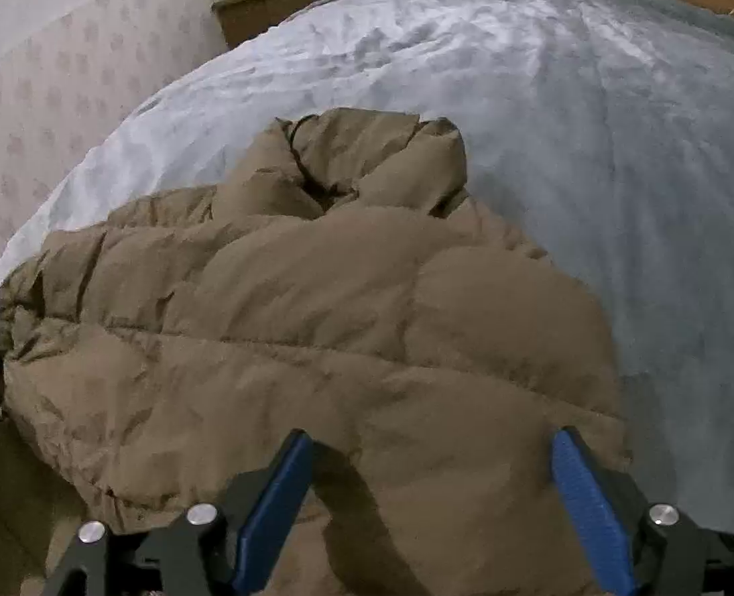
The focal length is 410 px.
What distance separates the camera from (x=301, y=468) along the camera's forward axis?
0.109 m

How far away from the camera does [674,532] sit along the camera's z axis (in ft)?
0.177

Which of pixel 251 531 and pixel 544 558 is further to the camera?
pixel 544 558

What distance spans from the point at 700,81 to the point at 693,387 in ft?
1.945

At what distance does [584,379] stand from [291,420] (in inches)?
4.31

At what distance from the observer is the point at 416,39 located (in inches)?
25.77

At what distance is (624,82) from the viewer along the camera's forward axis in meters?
0.444

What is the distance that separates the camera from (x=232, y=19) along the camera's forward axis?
1.531 meters

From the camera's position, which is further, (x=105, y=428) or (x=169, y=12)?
(x=169, y=12)

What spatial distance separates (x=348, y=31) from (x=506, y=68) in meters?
0.433

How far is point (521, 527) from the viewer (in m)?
0.109

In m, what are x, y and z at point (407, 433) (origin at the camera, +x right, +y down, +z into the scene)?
(0.013, 0.045, 0.133)

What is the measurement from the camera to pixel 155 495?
0.148m

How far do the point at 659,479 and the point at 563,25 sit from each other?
2.836 feet

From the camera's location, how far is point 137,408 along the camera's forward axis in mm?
173

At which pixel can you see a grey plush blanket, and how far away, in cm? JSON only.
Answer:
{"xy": [698, 216], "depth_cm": 26.4}

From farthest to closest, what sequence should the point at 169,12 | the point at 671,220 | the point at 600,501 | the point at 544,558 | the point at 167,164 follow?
the point at 169,12 > the point at 167,164 > the point at 671,220 > the point at 544,558 > the point at 600,501

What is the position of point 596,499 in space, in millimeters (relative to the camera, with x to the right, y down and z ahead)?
(50, 46, 74)
